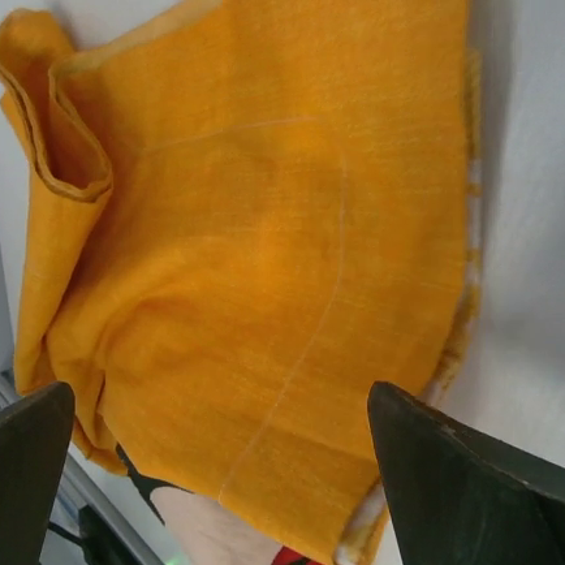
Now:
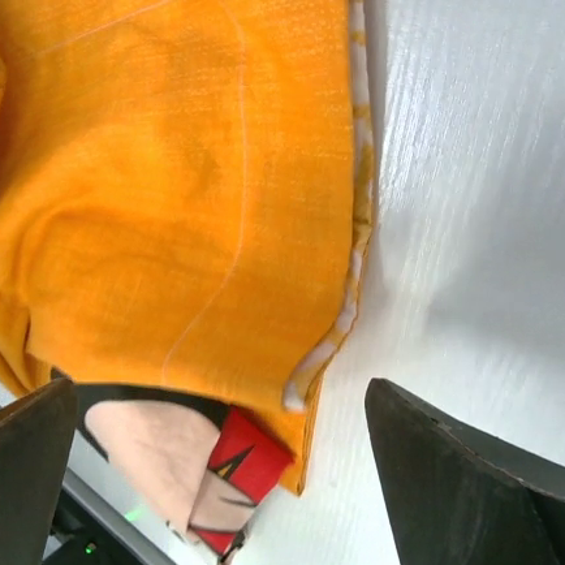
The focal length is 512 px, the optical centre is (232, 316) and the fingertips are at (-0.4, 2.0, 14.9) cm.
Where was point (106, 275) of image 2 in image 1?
[180, 374]
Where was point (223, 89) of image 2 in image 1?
[323, 212]
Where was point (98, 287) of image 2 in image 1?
[173, 385]
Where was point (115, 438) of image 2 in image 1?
[178, 519]
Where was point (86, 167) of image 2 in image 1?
[181, 269]
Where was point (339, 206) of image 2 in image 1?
[430, 336]
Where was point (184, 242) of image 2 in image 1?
[253, 348]
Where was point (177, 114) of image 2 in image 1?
[276, 231]
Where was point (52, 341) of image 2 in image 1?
[125, 425]
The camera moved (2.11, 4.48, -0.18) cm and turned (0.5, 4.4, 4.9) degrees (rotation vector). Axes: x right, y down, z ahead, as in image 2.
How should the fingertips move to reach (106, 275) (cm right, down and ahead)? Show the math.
Same point in image 1: (180, 374)
Lens distortion: small
Without the rotation = (180, 374) rotated by (-0.5, -4.4, -4.9) degrees = (145, 385)
Disparity in y = 385 - 275 = 110 px
Pixels from centre = 385 - 316 = 69 px
Depth = (focal length · move down - pixels from centre · move ahead) / disparity = (512 · 4.48 - 69 · (-0.18)) / 110 = (2293.76 - (-12.42)) / 110 = 2306.18 / 110 = 21.0 cm
Right of the camera = (x - centre x) · depth / focal length = (106 - 232) · 21.0 / 512 = -5.2 cm
Down from the camera = (y - centre y) · depth / focal length = (275 - 316) · 21.0 / 512 = -1.7 cm
From the fingertips = (right, down, depth) - fingertips = (-5.2, -1.7, 21.0) - (-0.4, 2.0, 14.9) = (-4.8, -3.7, 6.1) cm
Between the fingers? no
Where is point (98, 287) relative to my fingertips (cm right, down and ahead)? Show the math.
Same point in image 1: (173, 385)
Lens distortion: small
Without the rotation = (173, 385) rotated by (-0.5, -4.4, -4.9) degrees = (139, 397)
Disparity in y = 397 - 287 = 110 px
Pixels from centre = 397 - 316 = 81 px
Depth = (focal length · move down - pixels from centre · move ahead) / disparity = (512 · 4.48 - 81 · (-0.18)) / 110 = (2293.76 - (-14.58)) / 110 = 2308.34 / 110 = 21.0 cm
Right of the camera = (x - centre x) · depth / focal length = (98 - 232) · 21.0 / 512 = -5.5 cm
Down from the camera = (y - centre y) · depth / focal length = (287 - 316) · 21.0 / 512 = -1.2 cm
From the fingertips = (right, down, depth) - fingertips = (-5.5, -1.2, 21.0) - (-0.4, 2.0, 14.9) = (-5.1, -3.2, 6.1) cm
Between the fingers? no
